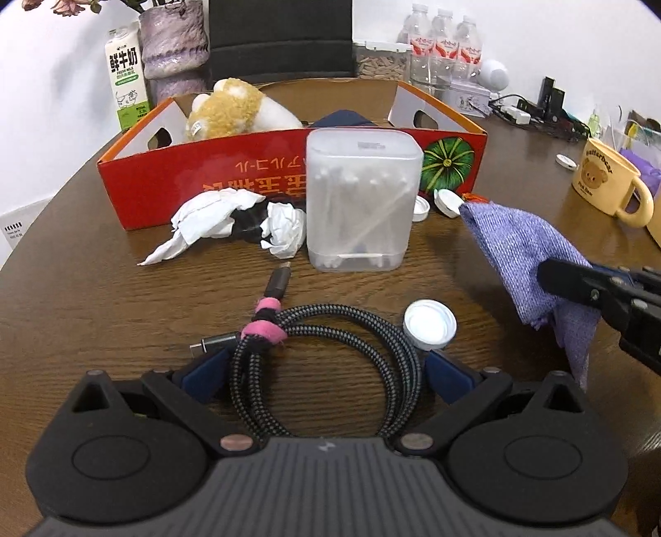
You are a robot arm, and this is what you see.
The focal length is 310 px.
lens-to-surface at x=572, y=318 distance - 12.8 centimeters
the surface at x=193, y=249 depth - 21.8 centimeters
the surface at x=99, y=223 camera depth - 25.1 centimeters
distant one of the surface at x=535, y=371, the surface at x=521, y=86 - The surface at x=521, y=86
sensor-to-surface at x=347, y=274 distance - 20.1 centimeters
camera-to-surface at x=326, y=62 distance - 45.5 centimeters
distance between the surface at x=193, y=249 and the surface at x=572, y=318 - 25.5 centimeters
